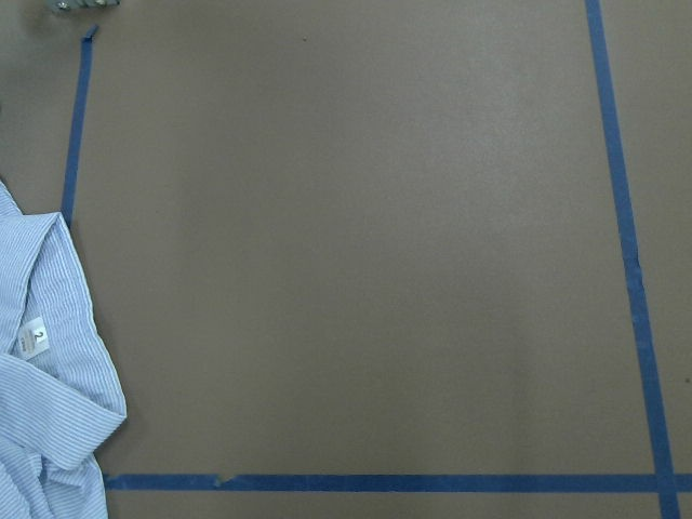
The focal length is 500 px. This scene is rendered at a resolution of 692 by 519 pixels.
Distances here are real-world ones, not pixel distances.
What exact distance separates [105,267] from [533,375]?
1.002 feet

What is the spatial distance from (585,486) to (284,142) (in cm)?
29.7

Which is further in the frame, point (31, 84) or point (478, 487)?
point (31, 84)

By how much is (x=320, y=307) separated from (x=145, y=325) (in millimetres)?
125

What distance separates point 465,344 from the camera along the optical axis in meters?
0.318

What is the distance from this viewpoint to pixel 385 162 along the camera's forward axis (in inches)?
14.03

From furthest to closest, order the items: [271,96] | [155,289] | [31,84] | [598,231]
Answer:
[31,84] > [271,96] > [155,289] > [598,231]

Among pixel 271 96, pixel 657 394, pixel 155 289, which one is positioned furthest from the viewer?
pixel 271 96

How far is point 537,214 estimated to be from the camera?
332mm

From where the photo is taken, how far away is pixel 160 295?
0.355 metres

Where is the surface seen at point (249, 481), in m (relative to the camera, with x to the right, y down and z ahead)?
(-0.062, 0.141, 0.314)

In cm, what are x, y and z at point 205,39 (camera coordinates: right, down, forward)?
(-11.4, -17.6, 40.3)

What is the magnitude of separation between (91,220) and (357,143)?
0.685ft

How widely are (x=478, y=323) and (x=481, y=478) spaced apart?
9.2 centimetres

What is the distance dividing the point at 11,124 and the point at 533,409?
450 millimetres

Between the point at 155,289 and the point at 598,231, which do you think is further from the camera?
the point at 155,289

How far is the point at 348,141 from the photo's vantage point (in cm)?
36.4

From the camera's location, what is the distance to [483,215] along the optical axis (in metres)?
0.337

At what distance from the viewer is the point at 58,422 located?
0.331 meters

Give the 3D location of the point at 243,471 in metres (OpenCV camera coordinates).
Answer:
(-0.066, 0.136, 0.316)

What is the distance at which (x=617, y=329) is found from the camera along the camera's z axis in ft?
1.010

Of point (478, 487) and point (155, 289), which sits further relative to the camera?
point (155, 289)

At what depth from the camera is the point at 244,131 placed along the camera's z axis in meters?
0.378
